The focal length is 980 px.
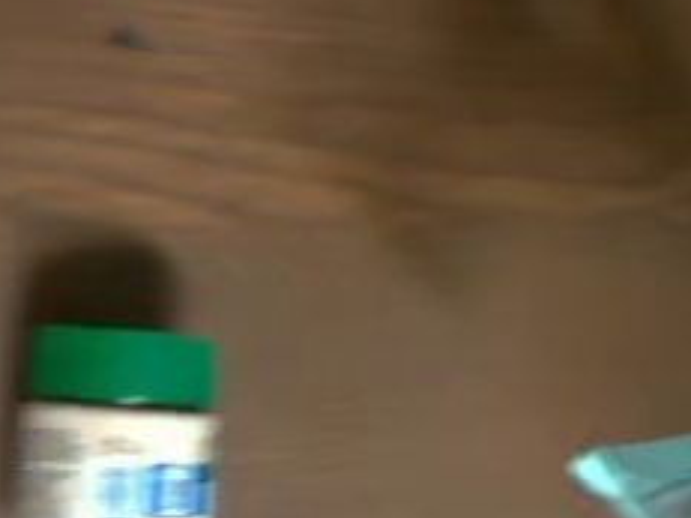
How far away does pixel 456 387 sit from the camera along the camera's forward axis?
0.453 metres

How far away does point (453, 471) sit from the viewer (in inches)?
17.65

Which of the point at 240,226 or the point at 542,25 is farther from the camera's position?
the point at 542,25

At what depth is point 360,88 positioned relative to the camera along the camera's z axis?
17.24 inches

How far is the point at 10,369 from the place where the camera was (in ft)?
1.125

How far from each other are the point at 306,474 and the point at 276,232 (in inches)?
4.00

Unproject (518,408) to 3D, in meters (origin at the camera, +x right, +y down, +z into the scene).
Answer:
(0.078, 0.070, 0.472)

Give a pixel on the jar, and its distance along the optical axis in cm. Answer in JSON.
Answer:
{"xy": [115, 465], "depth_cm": 29.6}

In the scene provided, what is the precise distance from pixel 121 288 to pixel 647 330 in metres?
0.283

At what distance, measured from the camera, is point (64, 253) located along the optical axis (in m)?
0.357

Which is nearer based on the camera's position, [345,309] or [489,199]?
[345,309]

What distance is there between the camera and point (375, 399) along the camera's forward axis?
0.429m

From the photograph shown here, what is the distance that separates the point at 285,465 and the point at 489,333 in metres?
0.120

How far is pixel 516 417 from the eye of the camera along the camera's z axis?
0.470 metres

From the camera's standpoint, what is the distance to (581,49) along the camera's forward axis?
515 mm

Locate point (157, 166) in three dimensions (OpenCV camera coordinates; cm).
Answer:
(-7.6, -3.7, 38.1)

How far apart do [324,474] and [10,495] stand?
13.3 cm
